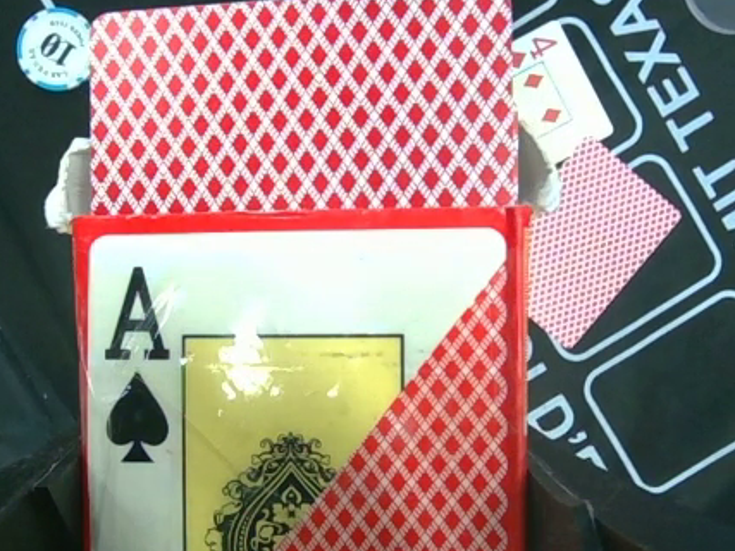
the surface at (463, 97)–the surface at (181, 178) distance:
4.2 cm.
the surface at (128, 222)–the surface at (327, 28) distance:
4.1 cm.
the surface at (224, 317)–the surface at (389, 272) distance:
2.4 cm.
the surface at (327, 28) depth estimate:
11.0 cm.
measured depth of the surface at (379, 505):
10.1 cm.
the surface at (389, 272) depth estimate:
10.4 cm.
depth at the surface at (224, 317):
10.4 cm.
